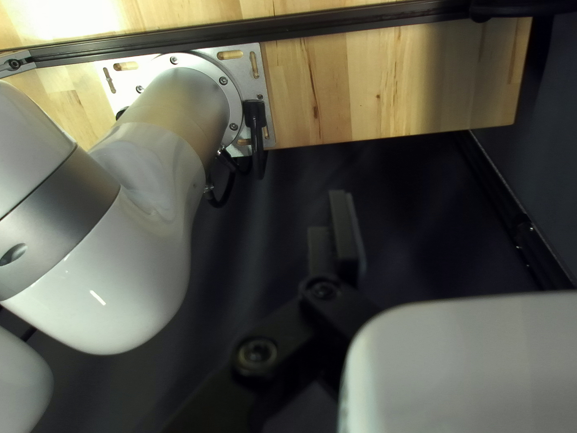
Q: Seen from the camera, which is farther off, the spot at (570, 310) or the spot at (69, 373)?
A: the spot at (69, 373)
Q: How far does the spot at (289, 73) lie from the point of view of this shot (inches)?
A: 18.7 inches
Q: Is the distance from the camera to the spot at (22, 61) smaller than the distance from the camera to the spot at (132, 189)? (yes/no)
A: no
